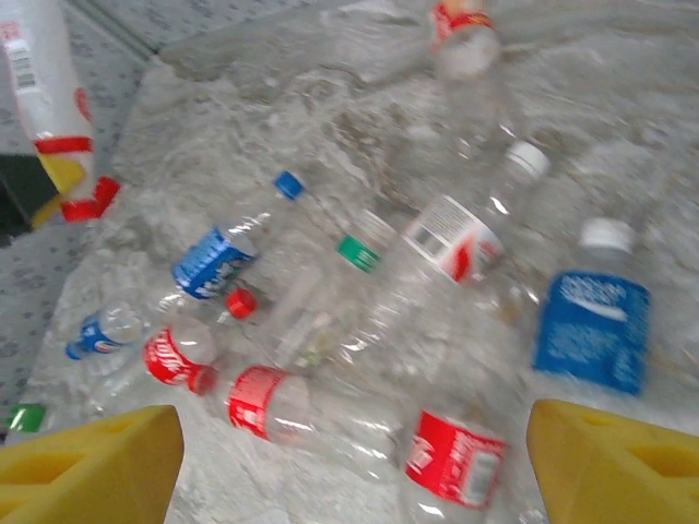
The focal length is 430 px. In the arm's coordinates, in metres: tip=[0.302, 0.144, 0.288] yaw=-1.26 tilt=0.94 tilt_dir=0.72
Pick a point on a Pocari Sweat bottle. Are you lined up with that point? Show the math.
Pocari Sweat bottle: at (593, 326)
Going straight down, the gripper lands at: (533, 429)
Gap right in the picture ≈ 0.054 m
Gap up in the picture ≈ 0.056 m
Picture right, in the arm's axes = (cos(yaw), sin(yaw)) = (cos(-1.26), sin(-1.26)) = (0.306, -0.952)
Picture up, in the arm's axes = (-sin(yaw), cos(yaw)) = (0.952, 0.306)
Move = gap right * picture right + gap up * picture up = 0.054 * (0.306, -0.952) + 0.056 * (0.952, 0.306) = (0.070, -0.034) m
Target = tip + move = (0.302, 0.144) + (0.070, -0.034) = (0.372, 0.110) m
Distance to move = sqrt(0.070^2 + (-0.034)^2) = 0.078 m
Lined up (within 0.02 m)? 0.078 >= 0.02, so no
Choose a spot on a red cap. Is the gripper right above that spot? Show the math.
Red cap: at (241, 302)
Going straight down, the gripper lands at: (533, 429)
Gap right in the picture ≈ -0.255 m
Gap up in the picture ≈ 0.128 m
Picture right, in the arm's axes = (cos(yaw), sin(yaw)) = (cos(-1.26), sin(-1.26)) = (0.306, -0.952)
Picture up, in the arm's axes = (-sin(yaw), cos(yaw)) = (0.952, 0.306)
Move = gap right * picture right + gap up * picture up = -0.255 * (0.306, -0.952) + 0.128 * (0.952, 0.306) = (0.044, 0.282) m
Target = tip + move = (0.302, 0.144) + (0.044, 0.282) = (0.346, 0.426) m
Distance to move = sqrt(0.044^2 + 0.282^2) = 0.285 m
Lined up (within 0.02 m)? 0.285 >= 0.02, so no
